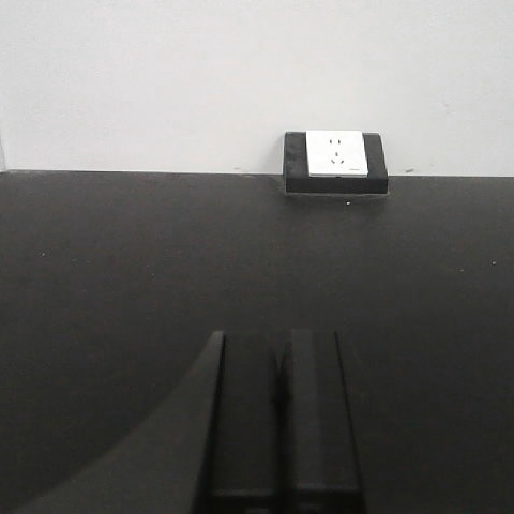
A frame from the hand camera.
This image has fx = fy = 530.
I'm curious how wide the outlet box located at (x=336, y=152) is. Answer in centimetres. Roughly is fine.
8 centimetres

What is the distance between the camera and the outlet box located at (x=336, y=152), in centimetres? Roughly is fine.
76 centimetres

